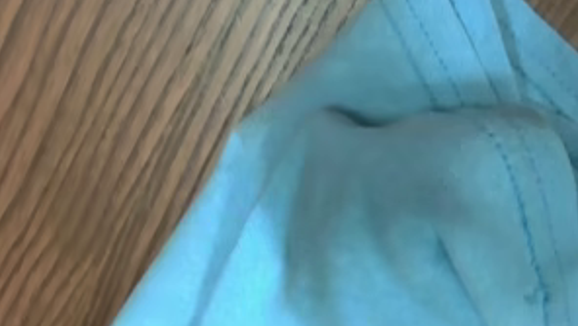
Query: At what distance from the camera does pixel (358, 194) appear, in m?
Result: 0.172 metres.
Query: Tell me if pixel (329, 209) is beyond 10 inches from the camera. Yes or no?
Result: No.
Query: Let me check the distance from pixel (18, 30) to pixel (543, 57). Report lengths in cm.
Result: 17.5 centimetres.
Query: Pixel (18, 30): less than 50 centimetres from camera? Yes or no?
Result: Yes.
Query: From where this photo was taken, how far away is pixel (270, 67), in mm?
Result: 206 millimetres.
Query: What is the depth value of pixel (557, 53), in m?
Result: 0.182 metres.
